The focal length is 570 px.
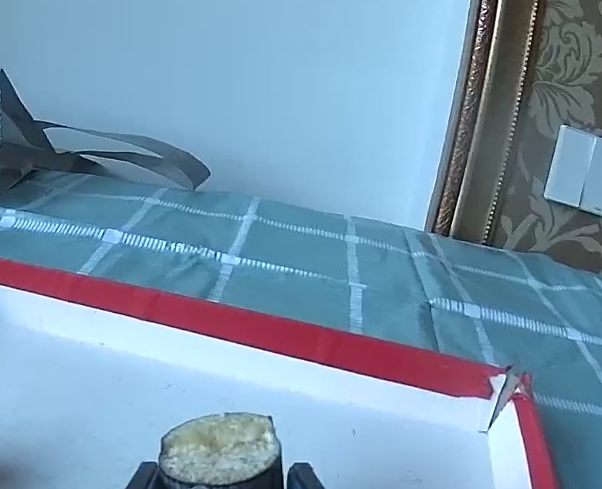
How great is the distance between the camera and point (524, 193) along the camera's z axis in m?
0.637

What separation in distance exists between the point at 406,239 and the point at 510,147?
18.7 centimetres

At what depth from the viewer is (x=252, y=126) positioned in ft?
2.264

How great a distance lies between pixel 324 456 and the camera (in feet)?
0.752

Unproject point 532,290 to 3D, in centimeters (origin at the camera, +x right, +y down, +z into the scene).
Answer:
(20.8, 3.5, 48.9)

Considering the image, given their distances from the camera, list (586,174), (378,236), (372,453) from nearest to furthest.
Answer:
(372,453), (378,236), (586,174)

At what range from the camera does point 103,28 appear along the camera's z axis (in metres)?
0.658

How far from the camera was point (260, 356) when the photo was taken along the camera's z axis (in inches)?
10.53

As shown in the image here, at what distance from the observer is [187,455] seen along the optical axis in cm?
12.2

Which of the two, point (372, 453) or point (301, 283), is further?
point (301, 283)

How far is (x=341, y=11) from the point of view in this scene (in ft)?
2.111

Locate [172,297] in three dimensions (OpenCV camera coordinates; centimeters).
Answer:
(-6.1, 2.5, 27.1)

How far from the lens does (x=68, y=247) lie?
384mm

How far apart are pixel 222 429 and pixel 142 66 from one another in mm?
627

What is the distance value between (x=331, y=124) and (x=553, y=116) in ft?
0.868

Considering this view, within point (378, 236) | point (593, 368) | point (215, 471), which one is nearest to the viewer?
point (215, 471)

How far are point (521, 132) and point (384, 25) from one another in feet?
0.648

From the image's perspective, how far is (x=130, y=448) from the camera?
21.0 cm

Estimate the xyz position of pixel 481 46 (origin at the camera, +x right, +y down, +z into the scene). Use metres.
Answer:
(0.195, -0.215, 0.574)

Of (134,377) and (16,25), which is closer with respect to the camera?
(134,377)

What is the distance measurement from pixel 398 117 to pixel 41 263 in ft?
1.522

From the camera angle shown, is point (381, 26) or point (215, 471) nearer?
point (215, 471)

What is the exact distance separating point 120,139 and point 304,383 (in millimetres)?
346
